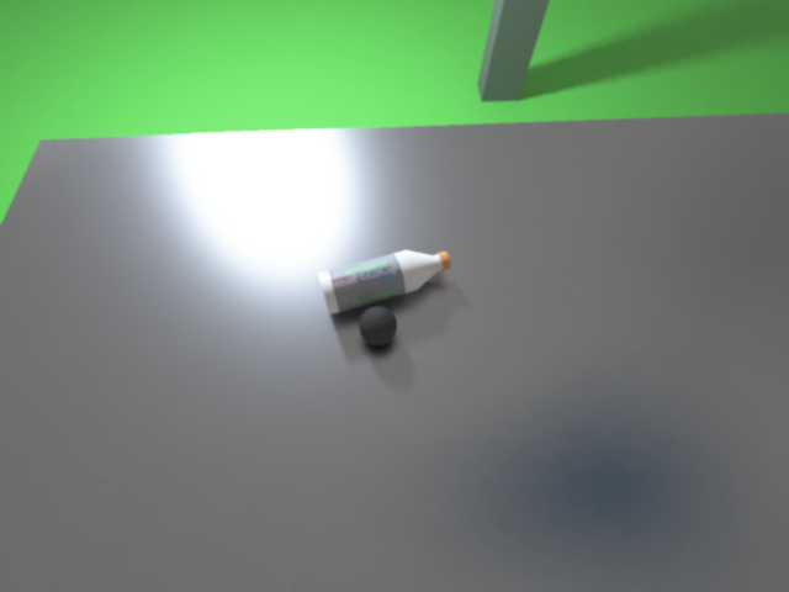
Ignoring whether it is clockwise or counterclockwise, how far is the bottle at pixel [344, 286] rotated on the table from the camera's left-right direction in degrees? 18
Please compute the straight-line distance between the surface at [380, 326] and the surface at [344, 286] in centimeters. 8.0
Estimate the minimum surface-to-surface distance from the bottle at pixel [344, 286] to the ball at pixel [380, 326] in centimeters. 1.3
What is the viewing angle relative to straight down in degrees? 28
